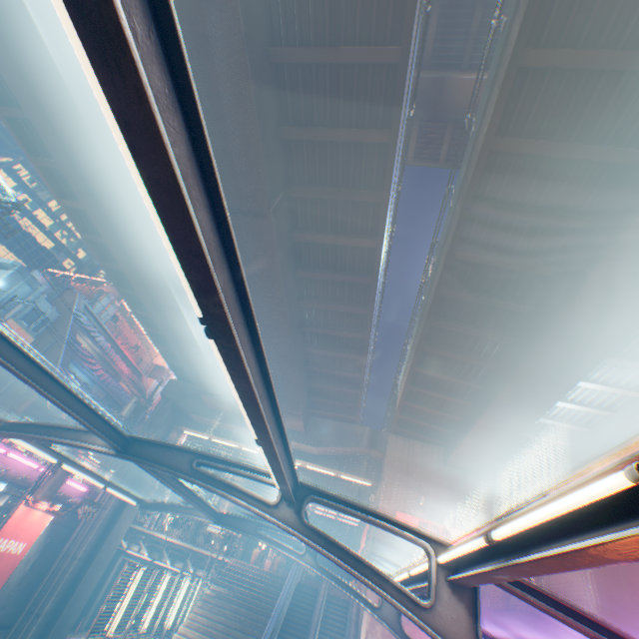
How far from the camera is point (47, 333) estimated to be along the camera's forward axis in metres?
30.6

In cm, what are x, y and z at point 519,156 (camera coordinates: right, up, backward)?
(537, 438, -858)

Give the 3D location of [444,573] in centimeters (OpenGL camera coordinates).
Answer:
(198, -402, -505)

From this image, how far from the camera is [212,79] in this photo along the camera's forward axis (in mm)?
7574

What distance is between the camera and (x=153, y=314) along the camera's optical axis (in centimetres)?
1617

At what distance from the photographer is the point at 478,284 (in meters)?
11.8

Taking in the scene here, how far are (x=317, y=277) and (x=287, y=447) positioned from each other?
9.27 meters

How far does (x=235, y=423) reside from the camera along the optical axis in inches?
889

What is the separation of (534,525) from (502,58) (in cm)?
982

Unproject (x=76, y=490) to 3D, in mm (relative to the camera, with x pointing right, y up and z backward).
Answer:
(-15350, -10811, -20172)

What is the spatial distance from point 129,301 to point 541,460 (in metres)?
26.3

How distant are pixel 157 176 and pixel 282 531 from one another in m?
13.1

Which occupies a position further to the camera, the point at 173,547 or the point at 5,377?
the point at 5,377

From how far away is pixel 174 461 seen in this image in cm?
633

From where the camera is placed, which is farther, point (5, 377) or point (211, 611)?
point (5, 377)

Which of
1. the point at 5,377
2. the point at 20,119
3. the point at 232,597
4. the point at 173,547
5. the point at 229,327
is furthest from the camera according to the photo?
the point at 5,377

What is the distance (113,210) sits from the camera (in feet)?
38.1

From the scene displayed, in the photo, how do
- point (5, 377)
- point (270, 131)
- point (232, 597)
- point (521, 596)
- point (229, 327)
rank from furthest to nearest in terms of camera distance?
point (5, 377)
point (232, 597)
point (270, 131)
point (521, 596)
point (229, 327)

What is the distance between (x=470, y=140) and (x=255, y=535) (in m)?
15.2

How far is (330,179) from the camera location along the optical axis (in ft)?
34.0

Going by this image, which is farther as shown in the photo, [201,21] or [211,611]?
[211,611]

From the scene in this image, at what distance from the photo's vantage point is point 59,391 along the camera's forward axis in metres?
4.97

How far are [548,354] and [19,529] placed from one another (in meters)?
25.4
